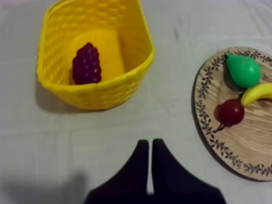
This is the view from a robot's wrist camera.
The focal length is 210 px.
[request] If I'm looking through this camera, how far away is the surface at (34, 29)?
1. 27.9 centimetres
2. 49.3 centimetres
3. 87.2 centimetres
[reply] 2.
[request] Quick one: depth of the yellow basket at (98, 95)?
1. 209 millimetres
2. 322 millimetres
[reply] 2.
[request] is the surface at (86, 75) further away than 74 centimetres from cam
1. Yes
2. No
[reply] 2.
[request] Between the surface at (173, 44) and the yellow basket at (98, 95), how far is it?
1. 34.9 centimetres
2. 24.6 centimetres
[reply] 2.
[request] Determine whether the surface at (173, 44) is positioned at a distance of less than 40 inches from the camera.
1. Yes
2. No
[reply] 1.
